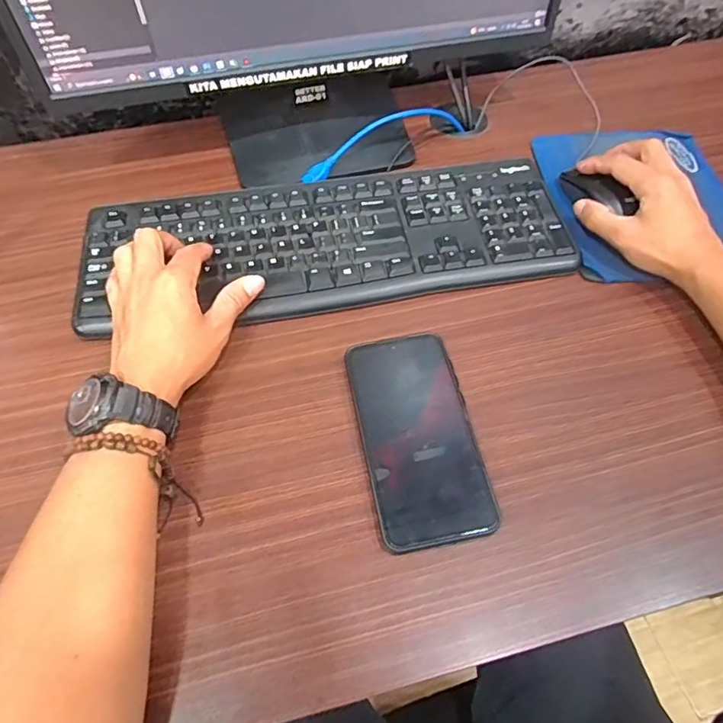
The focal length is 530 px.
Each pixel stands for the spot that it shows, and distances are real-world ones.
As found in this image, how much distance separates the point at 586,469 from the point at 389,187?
12.26 inches

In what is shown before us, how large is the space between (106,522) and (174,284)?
16.8cm

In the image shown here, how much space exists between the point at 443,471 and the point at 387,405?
0.209 feet

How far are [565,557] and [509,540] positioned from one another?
1.46 inches

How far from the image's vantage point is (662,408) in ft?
1.341

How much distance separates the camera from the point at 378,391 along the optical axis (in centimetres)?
39.9

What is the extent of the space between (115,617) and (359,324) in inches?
10.49

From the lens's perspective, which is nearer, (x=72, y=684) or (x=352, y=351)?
(x=72, y=684)

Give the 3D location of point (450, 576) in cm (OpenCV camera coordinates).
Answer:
(5.7, 13.9, 34.0)

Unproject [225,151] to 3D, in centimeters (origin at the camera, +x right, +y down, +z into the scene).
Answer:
(-14.8, -22.9, 57.6)

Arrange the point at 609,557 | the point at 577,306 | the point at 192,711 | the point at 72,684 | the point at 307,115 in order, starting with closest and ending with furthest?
the point at 72,684 < the point at 192,711 < the point at 609,557 < the point at 577,306 < the point at 307,115

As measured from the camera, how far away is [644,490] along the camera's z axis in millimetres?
372

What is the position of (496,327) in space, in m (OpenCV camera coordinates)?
(0.114, -0.029, 0.446)

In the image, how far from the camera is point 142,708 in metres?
0.286

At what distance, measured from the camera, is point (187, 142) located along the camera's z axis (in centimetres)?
58.7

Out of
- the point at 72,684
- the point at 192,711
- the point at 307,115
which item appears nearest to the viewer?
the point at 72,684

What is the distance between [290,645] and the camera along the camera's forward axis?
0.322m

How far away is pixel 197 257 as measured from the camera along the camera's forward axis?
1.380ft

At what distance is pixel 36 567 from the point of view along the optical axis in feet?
0.936

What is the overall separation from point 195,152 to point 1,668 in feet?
1.629

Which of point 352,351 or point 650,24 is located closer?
point 352,351

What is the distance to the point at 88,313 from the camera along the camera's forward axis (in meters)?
0.441

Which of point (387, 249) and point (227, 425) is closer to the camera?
point (227, 425)
